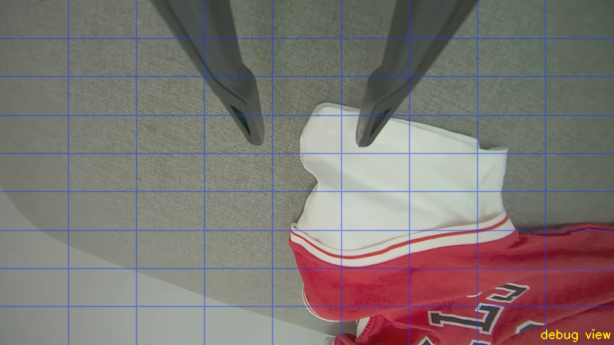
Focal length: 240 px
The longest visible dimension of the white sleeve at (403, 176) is 12.0 centimetres.
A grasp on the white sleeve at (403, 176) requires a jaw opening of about 8.0 centimetres.
